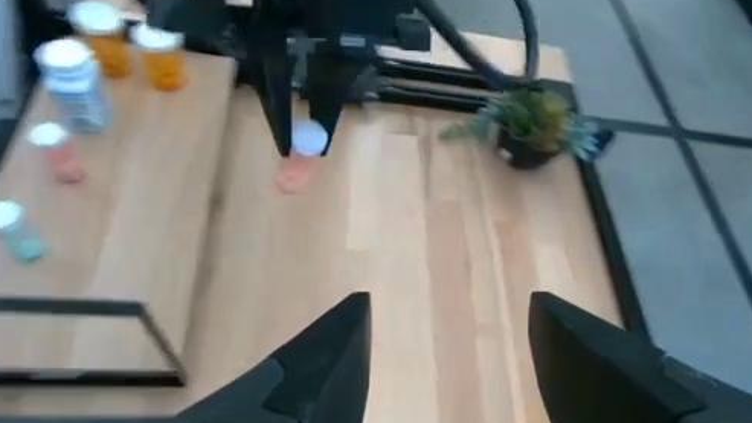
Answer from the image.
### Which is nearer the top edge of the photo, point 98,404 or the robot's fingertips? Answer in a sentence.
The robot's fingertips are closer to the top edge than point 98,404.

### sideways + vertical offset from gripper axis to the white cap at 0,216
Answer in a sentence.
Move the gripper 0.340 metres to the left and 0.067 metres down.

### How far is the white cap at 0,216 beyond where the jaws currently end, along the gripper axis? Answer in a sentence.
The white cap at 0,216 is 0.276 metres ahead.

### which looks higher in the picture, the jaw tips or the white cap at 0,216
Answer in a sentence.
In the picture, the white cap at 0,216 appears higher than the jaw tips.

